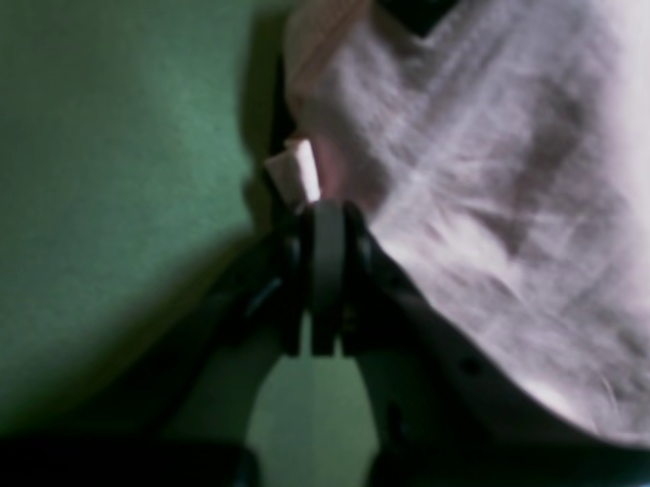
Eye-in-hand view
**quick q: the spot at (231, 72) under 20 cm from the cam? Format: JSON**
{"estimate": true}

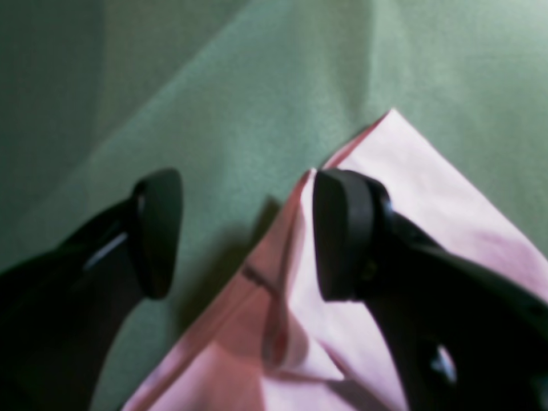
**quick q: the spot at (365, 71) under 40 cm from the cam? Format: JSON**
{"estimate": true}

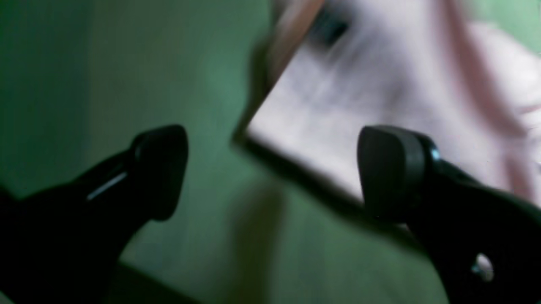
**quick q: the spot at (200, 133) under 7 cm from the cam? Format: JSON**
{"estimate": false}

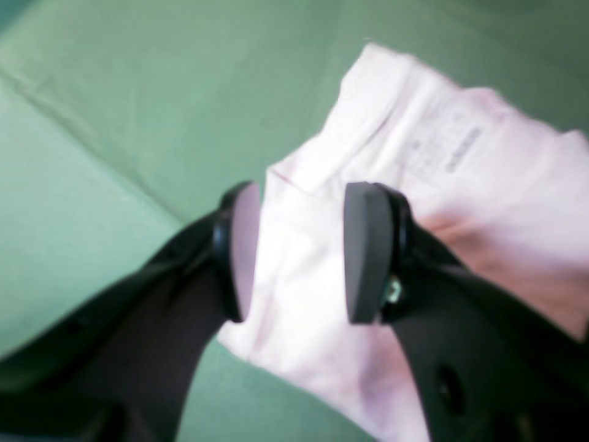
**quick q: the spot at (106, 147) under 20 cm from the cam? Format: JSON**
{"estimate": false}

